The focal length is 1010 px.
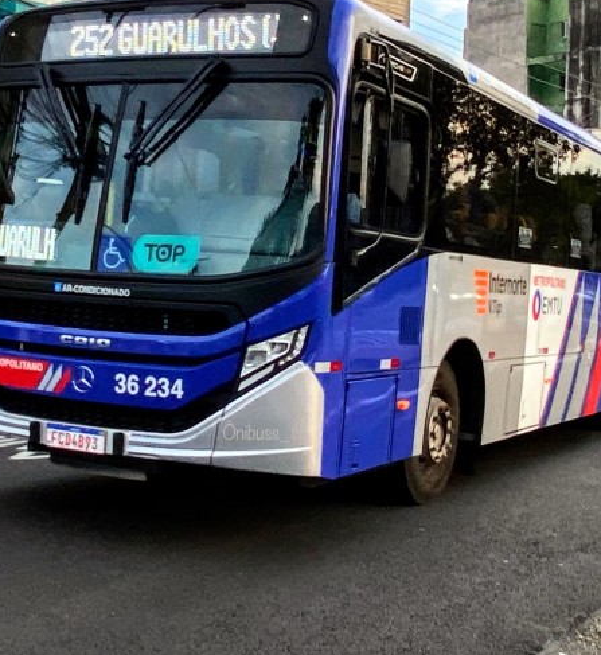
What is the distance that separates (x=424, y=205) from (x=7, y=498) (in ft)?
11.7

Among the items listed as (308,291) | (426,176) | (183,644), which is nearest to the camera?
(183,644)

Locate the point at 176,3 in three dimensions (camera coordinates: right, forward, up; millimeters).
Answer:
(-743, 5954, 1946)

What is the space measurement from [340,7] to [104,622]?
3.52 meters

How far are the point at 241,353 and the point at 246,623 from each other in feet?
4.61

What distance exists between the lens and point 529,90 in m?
54.0

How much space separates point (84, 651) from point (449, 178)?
4101mm

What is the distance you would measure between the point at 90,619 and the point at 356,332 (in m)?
2.12

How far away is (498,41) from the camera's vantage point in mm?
54957

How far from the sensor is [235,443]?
5.49 metres

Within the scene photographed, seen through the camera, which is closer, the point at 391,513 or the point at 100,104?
the point at 100,104

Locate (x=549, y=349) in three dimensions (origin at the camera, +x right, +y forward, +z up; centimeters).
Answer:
(228, 924, -20)

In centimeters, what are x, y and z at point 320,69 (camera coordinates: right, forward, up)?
(11, 559, 145)

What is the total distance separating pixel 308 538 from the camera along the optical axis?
21.1 ft

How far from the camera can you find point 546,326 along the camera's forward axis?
29.9ft

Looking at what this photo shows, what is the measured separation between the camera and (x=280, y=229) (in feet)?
18.2

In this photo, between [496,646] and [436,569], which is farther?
[436,569]

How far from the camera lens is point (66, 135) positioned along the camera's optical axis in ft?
19.7

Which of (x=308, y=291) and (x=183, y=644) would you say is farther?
(x=308, y=291)

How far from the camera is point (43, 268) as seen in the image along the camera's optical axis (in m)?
5.94

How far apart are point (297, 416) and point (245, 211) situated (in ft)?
3.83

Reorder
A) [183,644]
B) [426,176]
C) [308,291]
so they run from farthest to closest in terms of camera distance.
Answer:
[426,176] → [308,291] → [183,644]

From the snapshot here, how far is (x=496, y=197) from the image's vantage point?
7.90m
